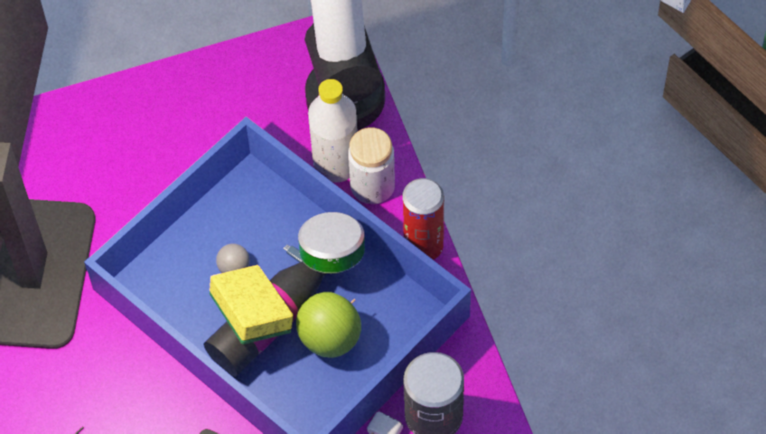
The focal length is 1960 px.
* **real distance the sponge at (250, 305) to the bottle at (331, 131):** 0.26 m
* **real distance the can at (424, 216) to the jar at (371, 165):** 0.12 m
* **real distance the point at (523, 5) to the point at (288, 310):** 1.63 m
